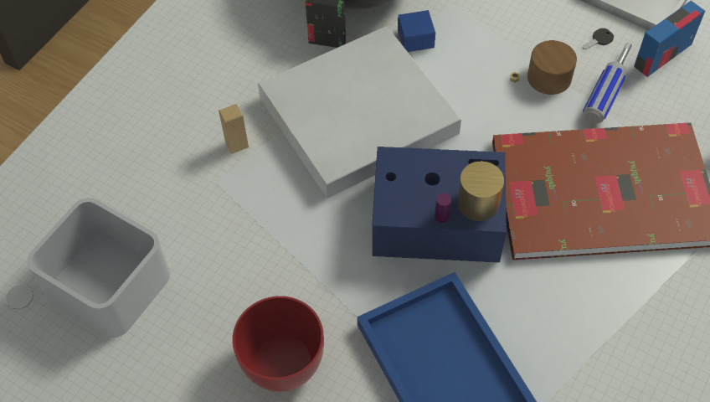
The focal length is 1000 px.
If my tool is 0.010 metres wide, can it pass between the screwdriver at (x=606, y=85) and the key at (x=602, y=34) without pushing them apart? yes
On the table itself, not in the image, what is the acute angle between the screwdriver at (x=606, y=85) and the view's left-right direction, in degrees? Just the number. 62
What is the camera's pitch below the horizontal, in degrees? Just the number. 57
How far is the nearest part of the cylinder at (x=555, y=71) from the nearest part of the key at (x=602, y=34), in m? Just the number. 0.033
